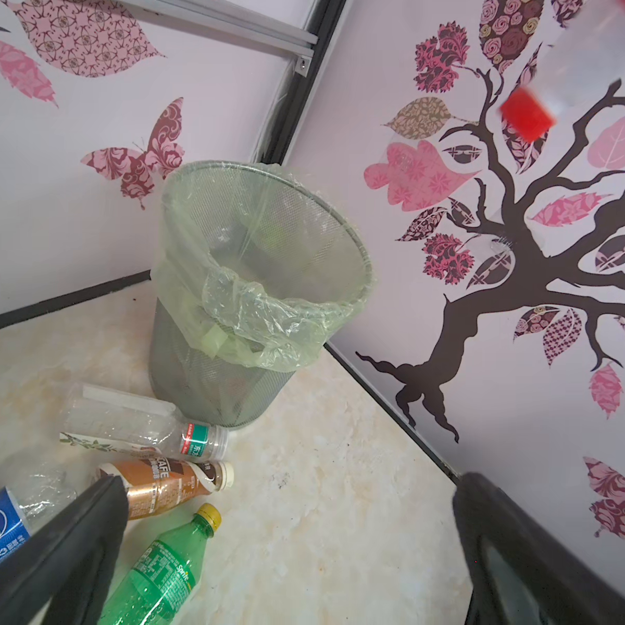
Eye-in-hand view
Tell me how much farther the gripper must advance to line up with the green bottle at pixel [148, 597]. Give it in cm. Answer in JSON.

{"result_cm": 11.5}

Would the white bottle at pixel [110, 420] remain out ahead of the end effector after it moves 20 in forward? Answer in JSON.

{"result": false}

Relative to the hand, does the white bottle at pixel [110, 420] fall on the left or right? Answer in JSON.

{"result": "left"}

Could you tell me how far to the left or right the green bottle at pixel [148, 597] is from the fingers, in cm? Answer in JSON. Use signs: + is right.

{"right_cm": -12.9}

